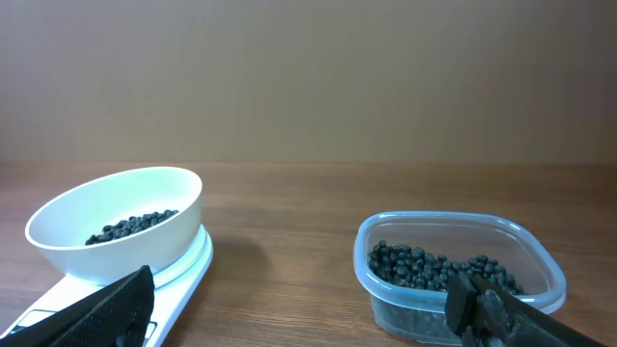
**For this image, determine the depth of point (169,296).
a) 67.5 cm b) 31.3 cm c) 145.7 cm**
b

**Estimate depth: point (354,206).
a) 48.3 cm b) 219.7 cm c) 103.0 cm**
a

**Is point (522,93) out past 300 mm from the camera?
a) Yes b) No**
a

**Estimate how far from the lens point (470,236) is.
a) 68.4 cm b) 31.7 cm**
b

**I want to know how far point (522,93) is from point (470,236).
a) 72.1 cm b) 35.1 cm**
b

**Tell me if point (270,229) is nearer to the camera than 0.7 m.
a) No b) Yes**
b

